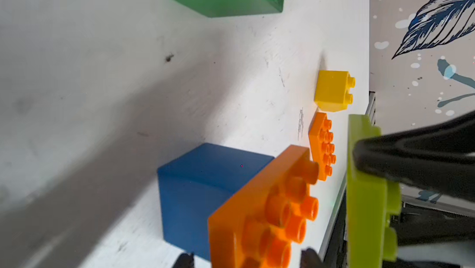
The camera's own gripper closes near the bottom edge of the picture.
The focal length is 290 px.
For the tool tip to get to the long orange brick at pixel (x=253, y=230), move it 0.2 centimetres to the right, 1.8 centimetres up and 0.3 centimetres back.
